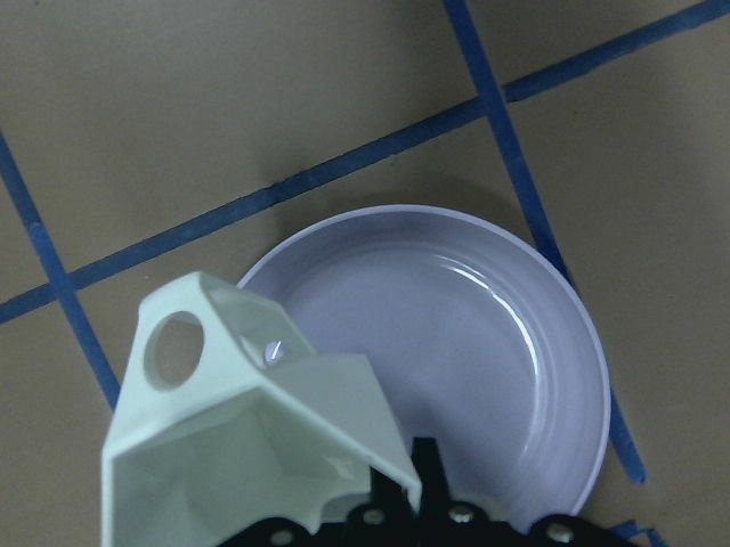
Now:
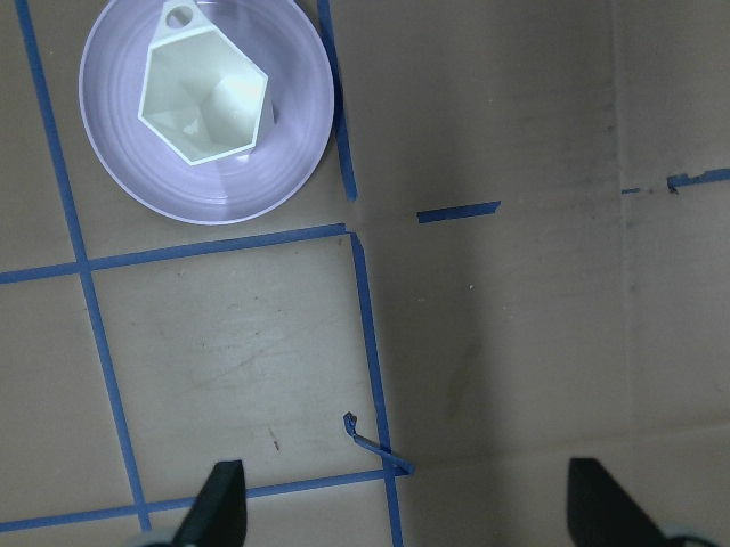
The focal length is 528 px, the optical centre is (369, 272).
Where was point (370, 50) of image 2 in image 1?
[624, 257]
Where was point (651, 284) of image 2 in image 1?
out of view
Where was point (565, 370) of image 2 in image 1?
out of view
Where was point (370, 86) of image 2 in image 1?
[635, 309]
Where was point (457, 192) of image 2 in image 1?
out of view
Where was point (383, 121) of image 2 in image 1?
[668, 356]
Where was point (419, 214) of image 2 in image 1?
out of view
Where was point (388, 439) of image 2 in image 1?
out of view
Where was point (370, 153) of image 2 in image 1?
[656, 408]
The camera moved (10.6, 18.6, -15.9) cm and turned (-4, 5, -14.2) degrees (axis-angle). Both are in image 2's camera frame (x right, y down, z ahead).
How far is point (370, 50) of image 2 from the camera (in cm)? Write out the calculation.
Match in image 1: (624, 257)
Lens distortion: small
Without the rotation = (624, 257) rotated by (4, -5, 14.2) degrees = (570, 277)
Shift in y = 277 - 50 = 227 px
Pixels from centre = 277 - 272 = 5 px
Depth = (focal length * move down - pixels from centre * move ahead) / shift = (528 * 18.6 - 5 * (-15.9)) / 227 = (9820.8 - (-79.5)) / 227 = 9900.3 / 227 = 43.6 cm
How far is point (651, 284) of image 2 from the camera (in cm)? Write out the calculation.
Match in image 1: out of view, so can't triangulate
Depth ≈ 48.4 cm
